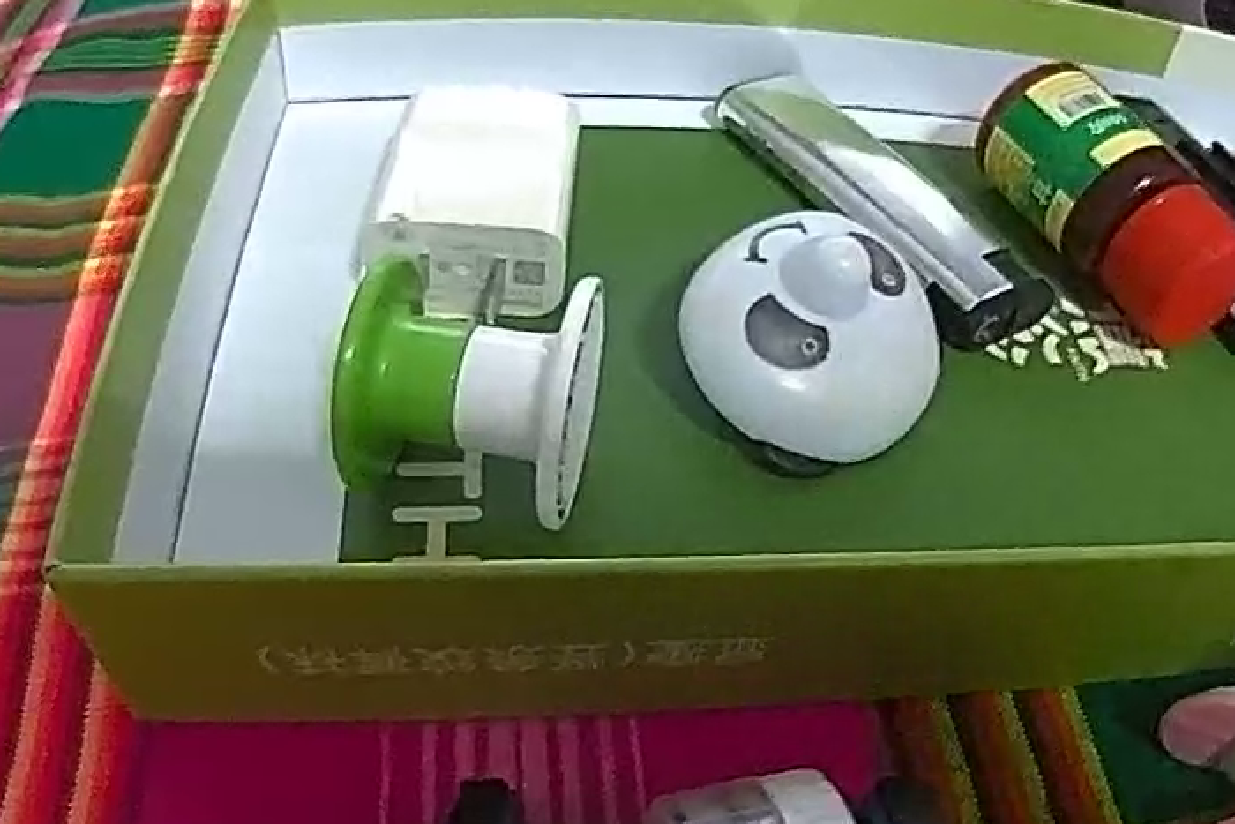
- If you had to point to where the white panda gadget is, would you point left or right of centre?
= right
- In normalised coordinates running from -1 at the left edge to +1 at the right edge, is the white panda gadget's horizontal coordinate positive or negative?
= positive
